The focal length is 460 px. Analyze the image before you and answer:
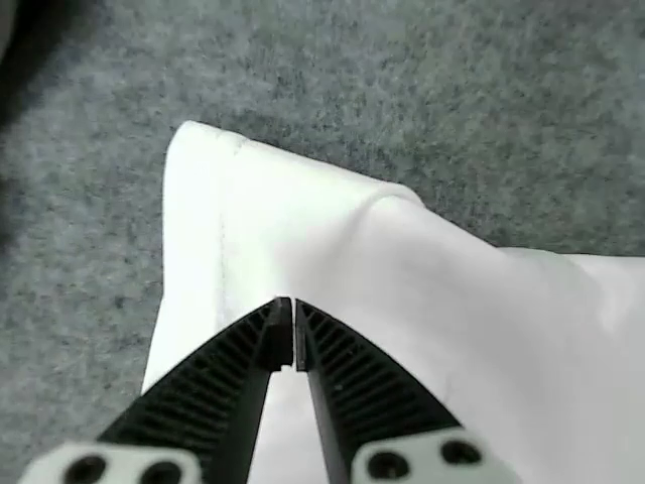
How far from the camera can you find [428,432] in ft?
0.276

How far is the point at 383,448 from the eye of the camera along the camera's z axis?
0.245 feet

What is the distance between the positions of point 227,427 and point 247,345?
2.3 centimetres

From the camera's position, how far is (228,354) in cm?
10.2

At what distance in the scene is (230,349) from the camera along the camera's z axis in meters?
0.102

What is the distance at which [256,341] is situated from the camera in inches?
4.22

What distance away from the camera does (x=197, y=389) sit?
92 mm

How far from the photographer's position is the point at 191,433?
8.2cm

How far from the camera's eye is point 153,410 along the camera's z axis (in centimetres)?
8.7

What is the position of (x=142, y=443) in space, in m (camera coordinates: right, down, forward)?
(-0.029, 0.036, 0.080)

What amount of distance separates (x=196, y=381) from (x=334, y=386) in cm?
2.8

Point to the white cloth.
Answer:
(422, 303)

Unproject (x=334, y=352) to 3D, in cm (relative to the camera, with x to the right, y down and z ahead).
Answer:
(0.5, 2.6, 10.4)
